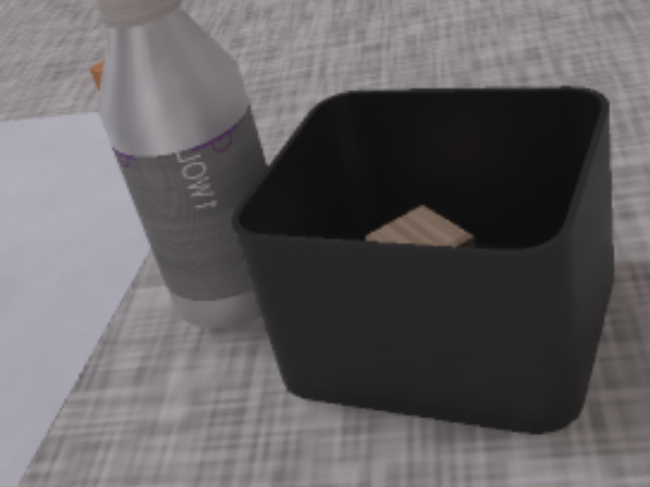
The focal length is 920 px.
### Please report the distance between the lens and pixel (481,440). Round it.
31 cm

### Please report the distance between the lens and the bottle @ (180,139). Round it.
33 cm

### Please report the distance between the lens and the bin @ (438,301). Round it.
28 cm

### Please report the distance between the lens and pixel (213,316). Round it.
38 cm

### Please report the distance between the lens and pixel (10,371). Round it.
38 cm

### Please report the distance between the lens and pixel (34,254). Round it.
46 cm

